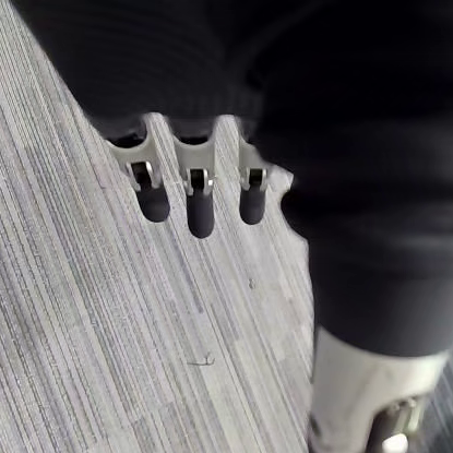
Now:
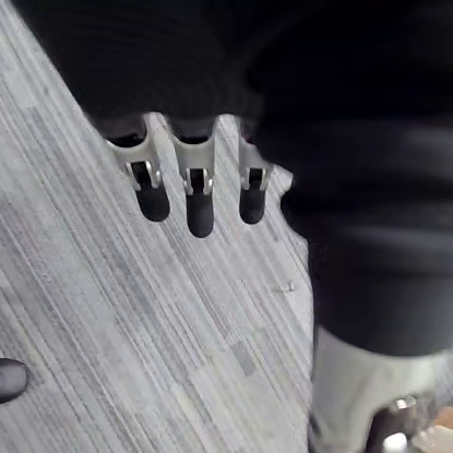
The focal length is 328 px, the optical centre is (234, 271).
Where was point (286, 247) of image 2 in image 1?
[209, 318]
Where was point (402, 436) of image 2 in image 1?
on the gripper
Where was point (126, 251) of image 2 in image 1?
[31, 307]
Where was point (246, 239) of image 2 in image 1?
[168, 307]
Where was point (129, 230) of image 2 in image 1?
[40, 285]
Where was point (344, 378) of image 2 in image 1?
on the gripper
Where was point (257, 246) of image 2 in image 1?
[178, 315]
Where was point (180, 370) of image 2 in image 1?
[67, 447]
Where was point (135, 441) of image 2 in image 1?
out of view
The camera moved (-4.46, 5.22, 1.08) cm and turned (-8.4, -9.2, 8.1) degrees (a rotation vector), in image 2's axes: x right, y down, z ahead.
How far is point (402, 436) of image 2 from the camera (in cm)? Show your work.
Same point in image 1: it moves with the camera, so can't triangulate
Estimated depth ≈ 6.4 cm
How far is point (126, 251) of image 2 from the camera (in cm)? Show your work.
Same point in image 1: (31, 307)
Lens distortion: small
Corrected for the turn = (31, 307) rotated by (8.4, 9.2, -8.1) degrees = (102, 280)
Parallax in y = 280 − 251 = 29 px
Pixels from centre = 280 − 271 = 9 px
Depth = (focal length × move down − pixels from centre × move ahead) / parallax = (328 × 5.22 − 9 × 1.08) / 29 = (1712.16 − 9.72) / 29 = 1702.44 / 29 = 58.7 cm
